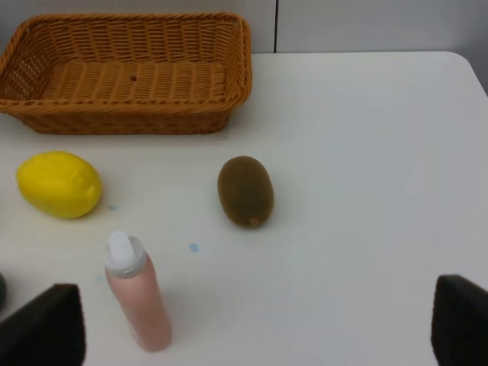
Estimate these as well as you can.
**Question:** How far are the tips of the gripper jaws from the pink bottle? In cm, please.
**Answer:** Distance is 21.1 cm.

